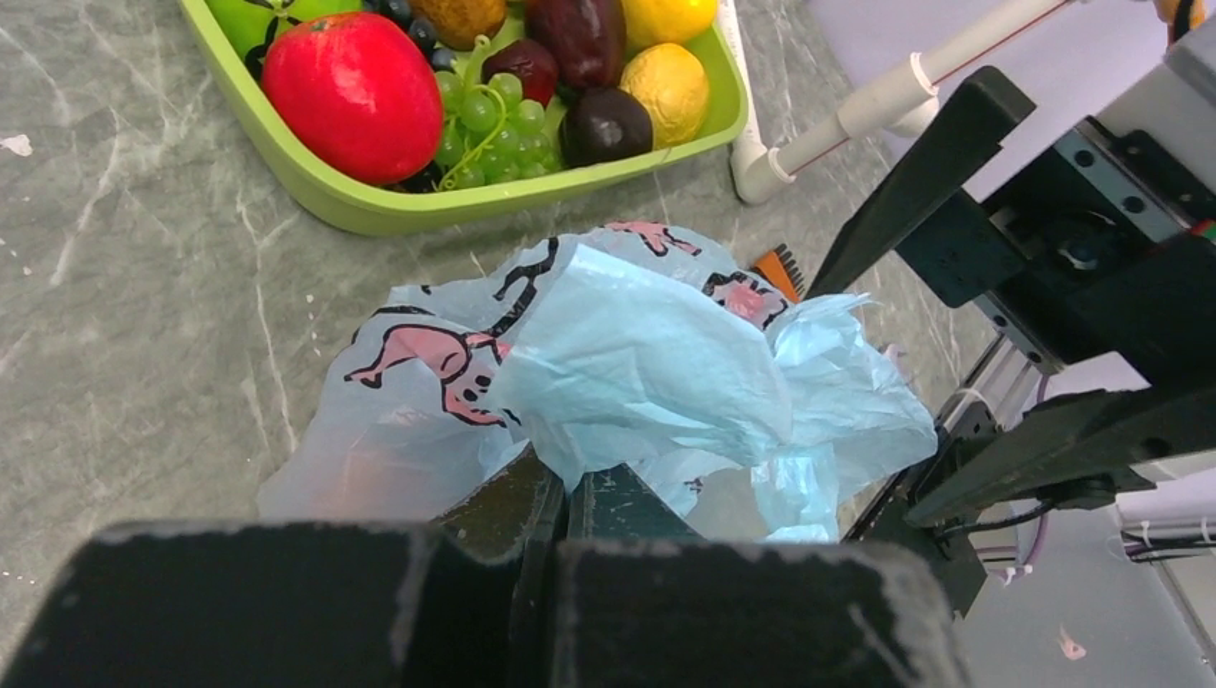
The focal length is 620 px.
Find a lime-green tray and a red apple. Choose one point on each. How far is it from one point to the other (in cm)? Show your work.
Lime-green tray: at (373, 211), depth ≈ 28.0 cm
Red apple: at (347, 79), depth ≈ 26.2 cm
Gap in the image plane ≈ 5.3 cm
Depth gap = 28.0 − 26.2 = 1.8 cm
Distance = √(gap in the image plane² + depth gap²) = √(5.3² + 1.8²) = 5.6 cm
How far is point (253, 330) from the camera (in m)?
0.305
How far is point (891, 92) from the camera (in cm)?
43.0
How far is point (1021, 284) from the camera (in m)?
0.245
